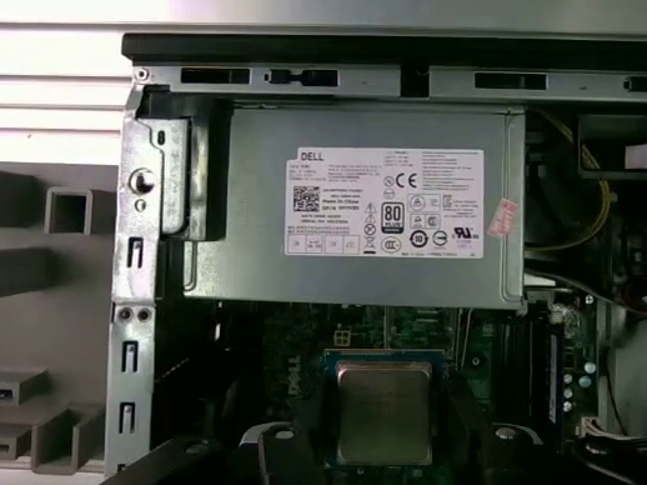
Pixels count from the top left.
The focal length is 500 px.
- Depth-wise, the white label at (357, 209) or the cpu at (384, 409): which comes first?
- The cpu
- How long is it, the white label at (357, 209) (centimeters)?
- 7.7 centimeters
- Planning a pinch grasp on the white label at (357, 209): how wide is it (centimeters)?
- 4.3 centimeters
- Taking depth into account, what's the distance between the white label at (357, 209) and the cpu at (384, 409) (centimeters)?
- 7.6 centimeters
